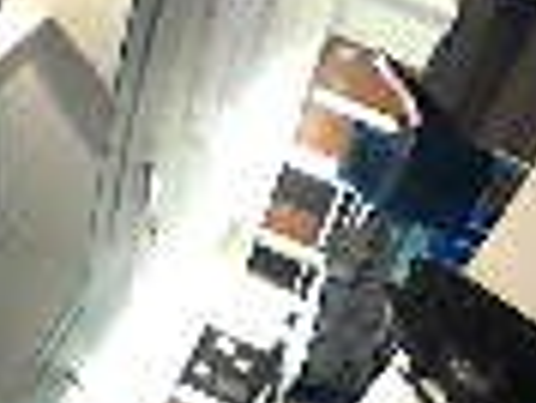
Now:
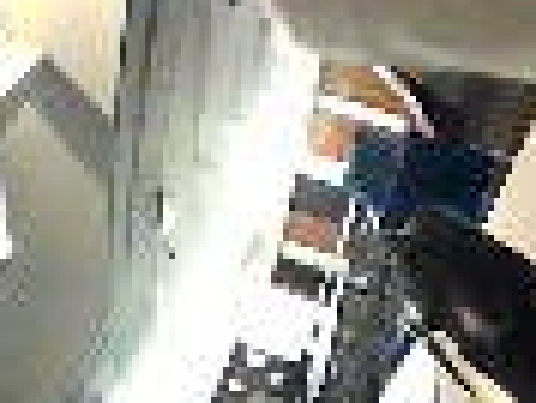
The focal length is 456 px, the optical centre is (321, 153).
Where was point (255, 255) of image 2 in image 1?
[234, 241]
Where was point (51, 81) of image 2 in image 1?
[52, 45]
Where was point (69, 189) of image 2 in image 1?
[60, 155]
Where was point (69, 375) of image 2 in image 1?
[40, 344]
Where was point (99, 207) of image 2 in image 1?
[88, 176]
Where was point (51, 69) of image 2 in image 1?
[54, 33]
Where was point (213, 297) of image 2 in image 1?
[190, 279]
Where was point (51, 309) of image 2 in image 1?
[28, 275]
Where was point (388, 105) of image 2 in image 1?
[381, 104]
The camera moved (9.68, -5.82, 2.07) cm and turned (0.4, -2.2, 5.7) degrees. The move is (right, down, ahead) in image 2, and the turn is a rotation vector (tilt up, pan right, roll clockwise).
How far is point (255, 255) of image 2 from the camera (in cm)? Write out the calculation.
Same point in image 1: (234, 241)
Lens distortion: small
Without the rotation = (234, 241) rotated by (-0.4, 2.2, -5.7) degrees = (261, 251)
Shift in x = 261 − 255 = 6 px, too small to triangulate
Depth by eye ≈ 611.7 cm
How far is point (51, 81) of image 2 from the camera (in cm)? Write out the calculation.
Same point in image 1: (52, 45)
Lens distortion: too large to triangulate
Depth by eye ≈ 358.8 cm
